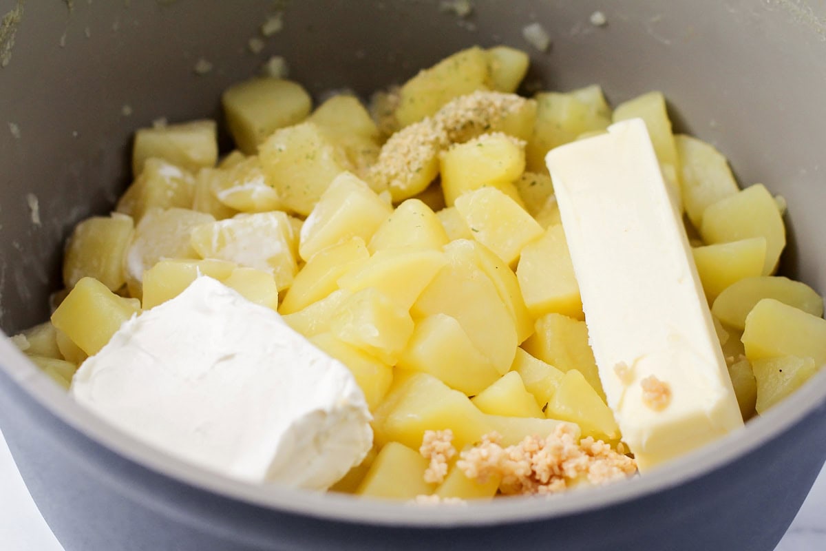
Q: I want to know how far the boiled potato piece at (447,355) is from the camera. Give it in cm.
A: 41.0
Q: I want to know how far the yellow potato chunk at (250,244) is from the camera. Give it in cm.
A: 45.3
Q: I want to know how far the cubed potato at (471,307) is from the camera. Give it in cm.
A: 42.6
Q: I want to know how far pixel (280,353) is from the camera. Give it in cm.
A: 37.8
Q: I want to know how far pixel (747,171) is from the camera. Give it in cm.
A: 48.6
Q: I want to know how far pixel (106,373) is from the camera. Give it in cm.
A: 37.9
